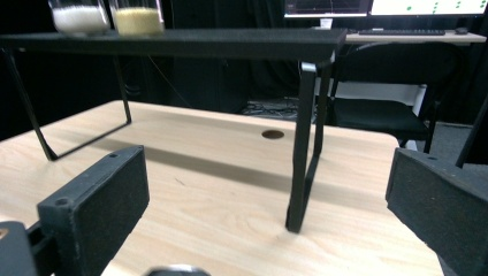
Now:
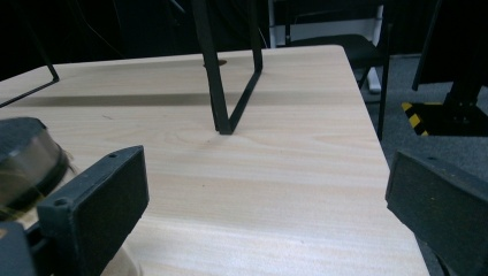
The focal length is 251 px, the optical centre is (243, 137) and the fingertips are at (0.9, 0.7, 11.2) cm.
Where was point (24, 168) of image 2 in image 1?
out of view
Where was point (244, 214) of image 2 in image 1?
out of view
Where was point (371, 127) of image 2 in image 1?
[434, 257]
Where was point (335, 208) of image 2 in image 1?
out of view
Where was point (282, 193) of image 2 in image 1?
out of view
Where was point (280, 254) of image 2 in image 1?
out of view
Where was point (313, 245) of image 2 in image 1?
out of view
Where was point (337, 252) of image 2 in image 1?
out of view
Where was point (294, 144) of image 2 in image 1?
[359, 261]
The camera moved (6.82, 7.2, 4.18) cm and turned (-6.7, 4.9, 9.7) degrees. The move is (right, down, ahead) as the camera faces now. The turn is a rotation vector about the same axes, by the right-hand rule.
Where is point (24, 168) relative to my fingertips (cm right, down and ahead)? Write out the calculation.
In image 1: out of view, so can't triangulate
Depth by eye ~ 8.5 cm
Right of the camera = (x - centre x) * depth / focal length = (24 - 243) * 8.5 / 251 = -7.4 cm
Down from the camera = (y - centre y) * depth / focal length = (168 - 137) * 8.5 / 251 = 1.0 cm
From the fingertips = (right, down, depth) - fingertips = (-7.4, 1.0, 8.5) - (0.9, 0.7, 11.2) = (-8.3, 0.3, -2.7) cm
If I closed now, would that point be between the fingertips? no
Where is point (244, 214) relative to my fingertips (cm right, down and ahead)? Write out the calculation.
In image 1: out of view, so can't triangulate
Depth by eye ~ 18.2 cm
Right of the camera = (x - centre x) * depth / focal length = (244 - 243) * 18.2 / 251 = 0.1 cm
Down from the camera = (y - centre y) * depth / focal length = (214 - 137) * 18.2 / 251 = 5.6 cm
From the fingertips = (right, down, depth) - fingertips = (0.1, 5.6, 18.2) - (0.9, 0.7, 11.2) = (-0.8, 4.9, 7.0) cm
If I closed now, would that point be between the fingertips? no
